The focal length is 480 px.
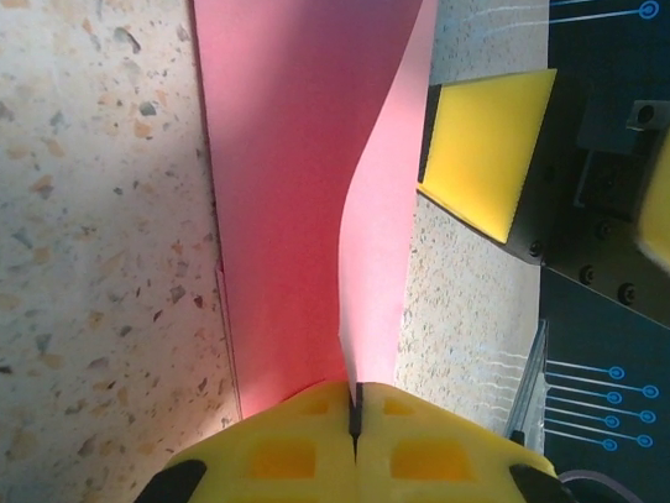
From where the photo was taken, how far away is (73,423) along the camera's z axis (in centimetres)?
7.2

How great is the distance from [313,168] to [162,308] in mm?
49

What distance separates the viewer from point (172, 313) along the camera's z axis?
0.086m

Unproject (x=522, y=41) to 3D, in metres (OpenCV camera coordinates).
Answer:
(0.141, -0.158, 0.350)

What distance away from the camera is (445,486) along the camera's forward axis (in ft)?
0.190

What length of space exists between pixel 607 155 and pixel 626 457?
2.127ft

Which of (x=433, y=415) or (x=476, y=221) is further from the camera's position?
(x=476, y=221)

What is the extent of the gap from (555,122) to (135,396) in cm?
14.1

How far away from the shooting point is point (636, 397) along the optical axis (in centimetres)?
60.8

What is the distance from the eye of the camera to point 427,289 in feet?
0.674

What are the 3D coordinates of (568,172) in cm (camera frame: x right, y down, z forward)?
(7.9, -2.7, 15.9)

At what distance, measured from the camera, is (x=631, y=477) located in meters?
0.642

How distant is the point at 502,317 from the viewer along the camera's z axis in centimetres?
36.3

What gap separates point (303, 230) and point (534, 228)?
0.089m

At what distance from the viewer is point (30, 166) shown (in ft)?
0.207

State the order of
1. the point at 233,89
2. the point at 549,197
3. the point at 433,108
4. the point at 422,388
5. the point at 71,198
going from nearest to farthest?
the point at 71,198 < the point at 233,89 < the point at 433,108 < the point at 549,197 < the point at 422,388

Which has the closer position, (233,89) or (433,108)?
(233,89)
